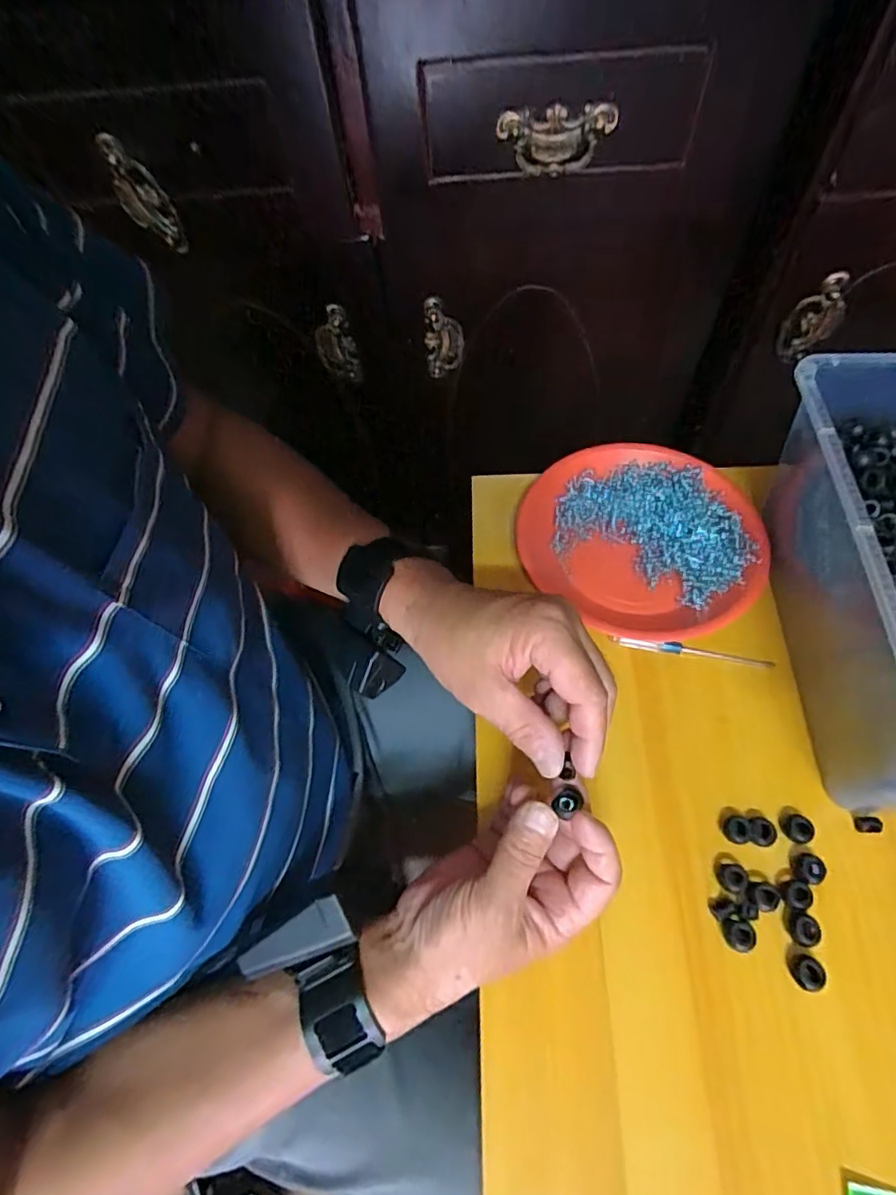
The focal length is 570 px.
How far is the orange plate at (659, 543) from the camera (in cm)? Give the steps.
Edges: (514, 543), (769, 543)
True span ≈ 22.1 cm
Apparent span = 769 - 514 = 255 px
Depth = focal length × true span / apparent span = 570 × 22.1 / 255 = 49.4 cm
